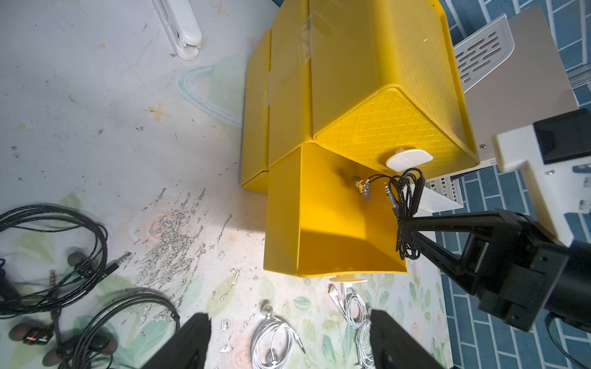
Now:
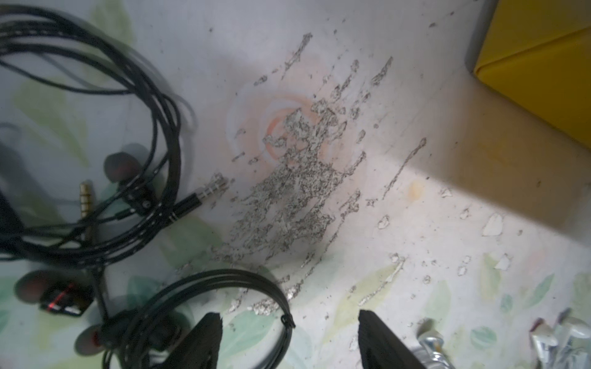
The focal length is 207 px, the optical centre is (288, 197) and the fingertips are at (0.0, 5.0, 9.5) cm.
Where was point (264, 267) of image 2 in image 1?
[158, 292]
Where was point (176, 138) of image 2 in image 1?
[105, 241]
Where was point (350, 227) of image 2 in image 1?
[203, 261]
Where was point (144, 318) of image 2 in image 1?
[85, 337]
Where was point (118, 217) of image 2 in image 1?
[74, 281]
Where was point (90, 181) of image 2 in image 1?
[53, 270]
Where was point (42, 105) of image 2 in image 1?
[32, 240]
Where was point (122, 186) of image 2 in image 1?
[78, 266]
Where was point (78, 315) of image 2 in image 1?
[45, 343]
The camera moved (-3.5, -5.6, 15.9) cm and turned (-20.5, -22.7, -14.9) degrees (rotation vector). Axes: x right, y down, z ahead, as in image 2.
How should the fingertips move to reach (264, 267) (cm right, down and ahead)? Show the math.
Match in image 1: (158, 292)
Lens distortion: small, but non-square pixels can throw off triangulation
Estimated depth: about 11.1 cm
Right of the camera: about -1.3 cm
Down from the camera: about 3.5 cm
Offset = (right, down, depth) - fingertips = (-1.3, 3.5, 11.1) - (0.0, 5.0, 9.5) = (-1.3, -1.5, 1.6) cm
Would closing now pinch that exact spot? no
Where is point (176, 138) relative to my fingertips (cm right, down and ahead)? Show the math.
Match in image 1: (105, 241)
Lens distortion: small
With the camera's turn undone = (105, 241) rotated by (20.5, 22.7, 14.9) degrees = (220, 135)
Parallax in x = 220 - 176 = 44 px
Pixels from centre = 220 - 288 = -68 px
Depth = (focal length * move right - pixels from centre * move ahead) / parallax = (207 * (-3.5) - (-68) * 15.9) / 44 = (-724.5 - (-1081.2)) / 44 = 356.7 / 44 = 8.1 cm
Right of the camera = (x - centre x) * depth / focal length = (176 - 288) * 8.1 / 207 = -4.4 cm
Down from the camera = (y - centre y) * depth / focal length = (138 - 197) * 8.1 / 207 = -2.3 cm
Offset = (right, down, depth) - fingertips = (-4.4, -2.3, 8.1) - (0.0, 5.0, 9.5) = (-4.4, -7.3, -1.4) cm
Would closing now pinch that exact spot? no
